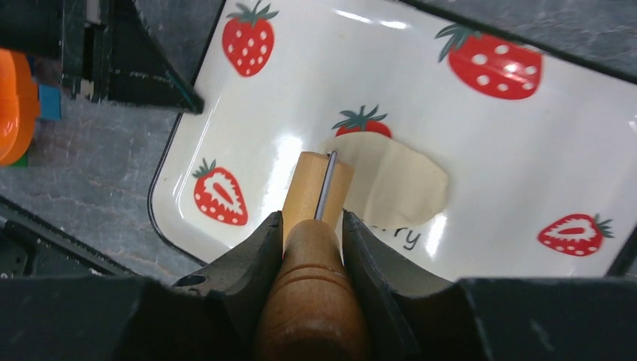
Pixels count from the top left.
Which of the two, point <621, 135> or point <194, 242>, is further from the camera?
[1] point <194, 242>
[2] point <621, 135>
[1] point <194, 242>
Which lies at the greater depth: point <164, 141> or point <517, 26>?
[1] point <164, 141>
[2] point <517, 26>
[1] point <164, 141>
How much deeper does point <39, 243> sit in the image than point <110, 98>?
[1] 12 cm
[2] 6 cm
[1] 12 cm
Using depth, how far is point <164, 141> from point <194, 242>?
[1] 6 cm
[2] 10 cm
[2] 10 cm
